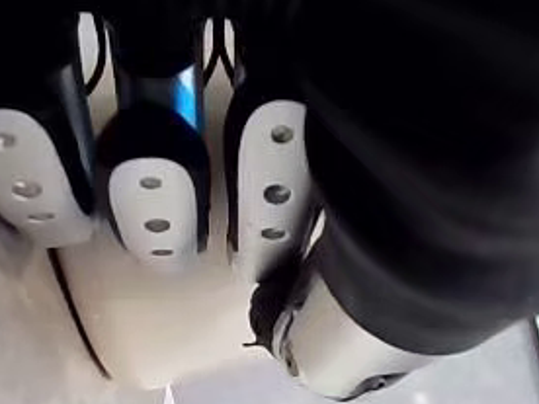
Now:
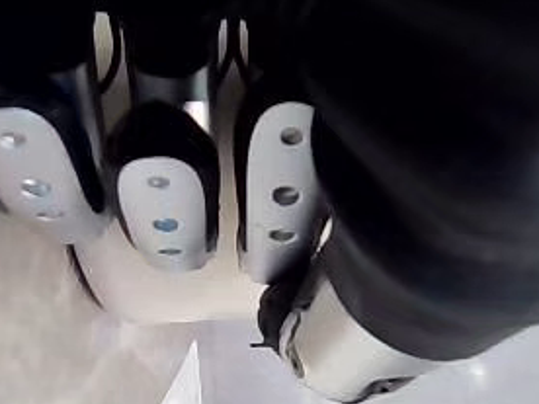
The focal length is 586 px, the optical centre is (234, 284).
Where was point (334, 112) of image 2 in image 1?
on the gripper
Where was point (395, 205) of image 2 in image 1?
on the gripper
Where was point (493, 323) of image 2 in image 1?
on the gripper
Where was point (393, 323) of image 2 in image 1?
on the gripper
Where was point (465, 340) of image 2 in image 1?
on the gripper
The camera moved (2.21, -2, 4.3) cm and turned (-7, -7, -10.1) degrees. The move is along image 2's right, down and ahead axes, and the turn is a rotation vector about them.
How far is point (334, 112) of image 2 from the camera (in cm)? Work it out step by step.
In image 1: it moves with the camera, so can't triangulate
Estimated depth ≈ 6.8 cm
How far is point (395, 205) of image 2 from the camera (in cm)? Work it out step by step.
In image 1: it moves with the camera, so can't triangulate
Estimated depth ≈ 6.7 cm
